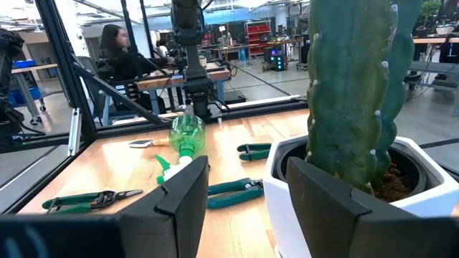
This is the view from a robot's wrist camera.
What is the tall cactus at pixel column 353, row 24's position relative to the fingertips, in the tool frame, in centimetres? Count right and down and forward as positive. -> 6.8, -6.5, 6.4
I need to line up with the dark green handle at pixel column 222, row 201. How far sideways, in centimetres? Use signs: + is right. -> -2.0
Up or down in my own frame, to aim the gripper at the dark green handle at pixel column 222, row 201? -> down
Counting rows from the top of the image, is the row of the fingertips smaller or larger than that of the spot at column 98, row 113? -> Larger
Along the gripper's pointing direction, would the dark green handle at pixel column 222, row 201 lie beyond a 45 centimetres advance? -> No
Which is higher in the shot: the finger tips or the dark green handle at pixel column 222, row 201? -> The finger tips
